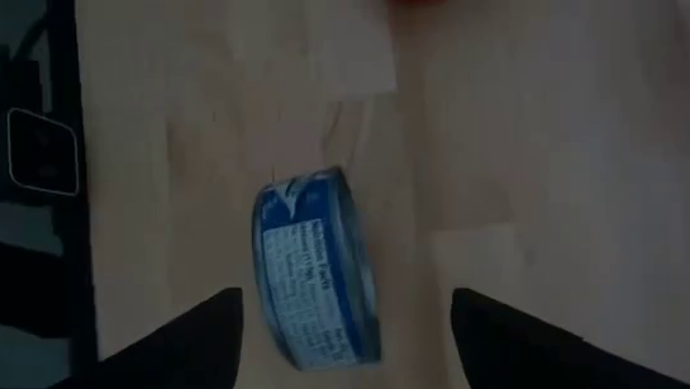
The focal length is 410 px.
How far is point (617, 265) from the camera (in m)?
0.20
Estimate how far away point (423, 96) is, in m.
0.22
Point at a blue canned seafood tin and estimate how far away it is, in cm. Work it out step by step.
Location: (313, 271)
Edges: (289, 180), (336, 366)
Size in pixels = √((336 - 289)² + (366 - 180)²) = 192 px
Actual size ≈ 6.4 cm
Depth = focal length × actual size / size in pixels = 410 × 6.4 / 192 = 13.7 cm
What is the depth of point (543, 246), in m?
0.20
